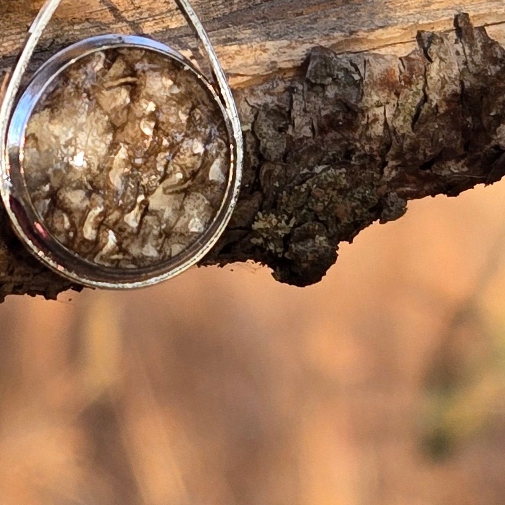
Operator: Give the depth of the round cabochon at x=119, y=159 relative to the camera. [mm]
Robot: Roughly 160 mm
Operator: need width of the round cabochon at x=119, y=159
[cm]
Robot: Roughly 1.7 cm
